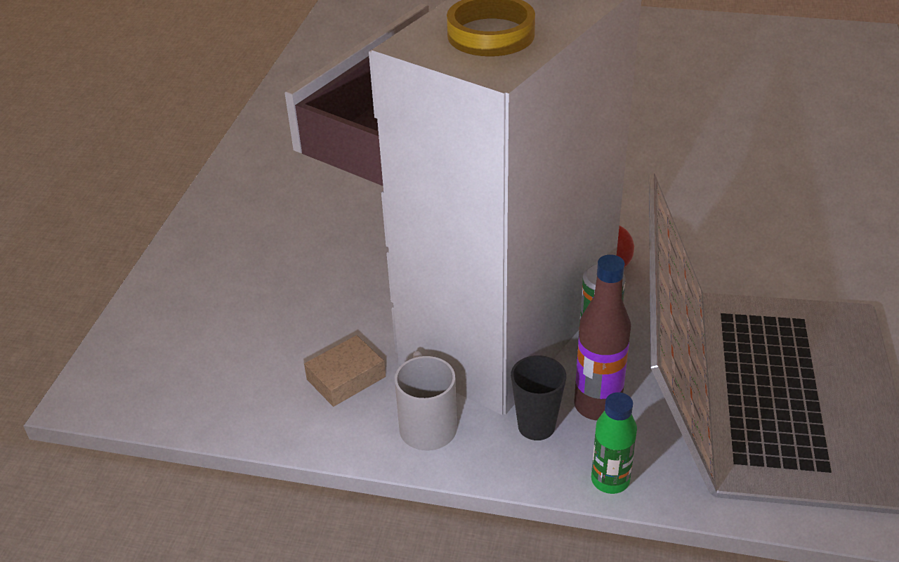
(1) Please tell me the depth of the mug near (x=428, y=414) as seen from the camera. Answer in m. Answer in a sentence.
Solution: It's roughly 1.22 m from the lens.
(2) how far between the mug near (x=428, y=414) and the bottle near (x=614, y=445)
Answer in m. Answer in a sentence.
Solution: It's about 0.22 m.
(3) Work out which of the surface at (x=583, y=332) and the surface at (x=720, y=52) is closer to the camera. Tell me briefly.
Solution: Going with the surface at (x=583, y=332).
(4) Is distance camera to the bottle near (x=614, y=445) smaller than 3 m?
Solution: yes
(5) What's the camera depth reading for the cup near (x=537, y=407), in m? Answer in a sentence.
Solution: It's roughly 1.22 m from the lens.
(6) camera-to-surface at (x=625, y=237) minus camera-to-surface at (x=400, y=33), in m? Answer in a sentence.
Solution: It's 0.37 m deeper.
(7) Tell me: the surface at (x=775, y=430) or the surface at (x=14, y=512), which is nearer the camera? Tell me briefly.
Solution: the surface at (x=775, y=430)
